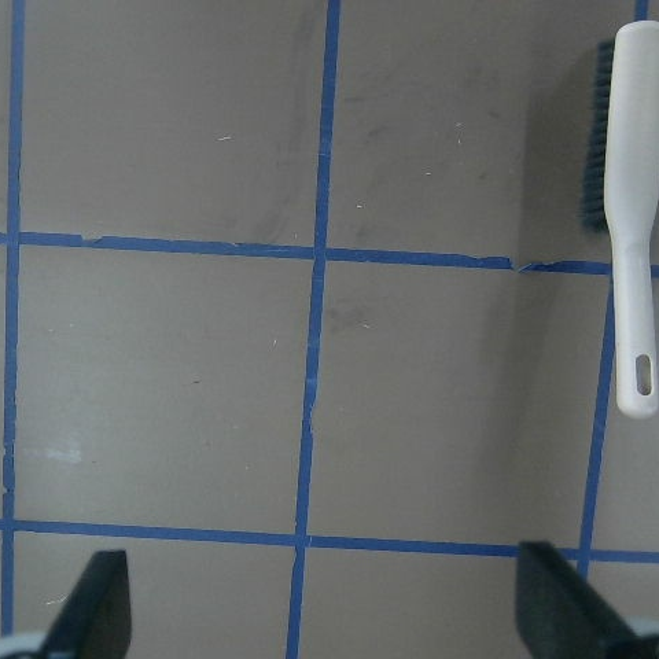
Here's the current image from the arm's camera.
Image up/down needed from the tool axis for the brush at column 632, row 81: Up.
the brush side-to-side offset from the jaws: 9 in right.
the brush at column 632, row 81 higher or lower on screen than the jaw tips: Higher.
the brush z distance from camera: 17 in.
